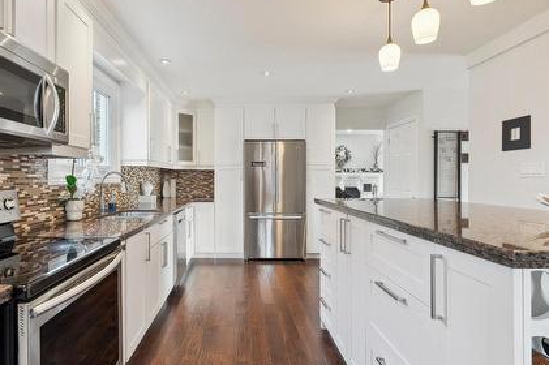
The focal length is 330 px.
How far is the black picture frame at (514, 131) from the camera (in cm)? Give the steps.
Opposite edges: (516, 117), (516, 150)
Physical span ≈ 28.5 cm
Span in the image = 150 - 117 = 33 px
Depth = focal length * physical span / span in the image = 330 * 28.5 / 33 = 285.0 cm
